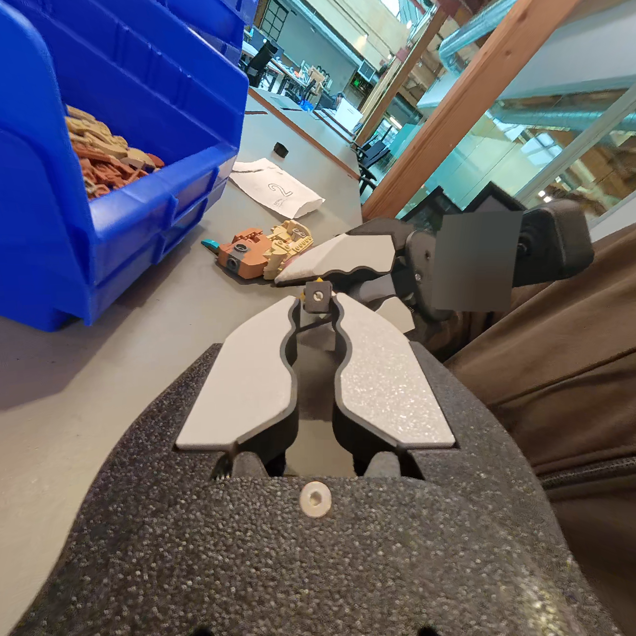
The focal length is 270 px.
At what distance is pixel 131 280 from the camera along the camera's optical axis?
14.8 cm

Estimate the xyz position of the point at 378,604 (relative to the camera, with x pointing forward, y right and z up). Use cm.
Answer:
(3.8, 0.9, -4.1)

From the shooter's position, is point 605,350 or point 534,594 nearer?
point 534,594

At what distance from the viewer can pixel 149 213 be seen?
126mm

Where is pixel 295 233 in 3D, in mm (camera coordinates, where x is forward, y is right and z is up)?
(292, -24, 93)

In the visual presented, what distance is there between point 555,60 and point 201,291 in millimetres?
4964

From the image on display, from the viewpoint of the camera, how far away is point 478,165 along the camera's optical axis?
142.30 inches

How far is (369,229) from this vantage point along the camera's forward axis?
0.180 m

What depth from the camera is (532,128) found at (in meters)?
3.626

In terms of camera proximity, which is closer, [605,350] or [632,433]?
[632,433]

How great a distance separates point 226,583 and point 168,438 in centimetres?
3.4

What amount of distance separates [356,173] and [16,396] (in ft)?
5.827

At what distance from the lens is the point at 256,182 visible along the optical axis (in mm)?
429

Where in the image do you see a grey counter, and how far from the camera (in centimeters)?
(103, 344), 14.8 centimeters

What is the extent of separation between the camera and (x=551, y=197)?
12.050 ft

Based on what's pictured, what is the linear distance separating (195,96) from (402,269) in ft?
0.733

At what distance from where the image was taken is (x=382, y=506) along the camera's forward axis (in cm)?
4.9

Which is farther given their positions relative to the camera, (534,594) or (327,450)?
(327,450)
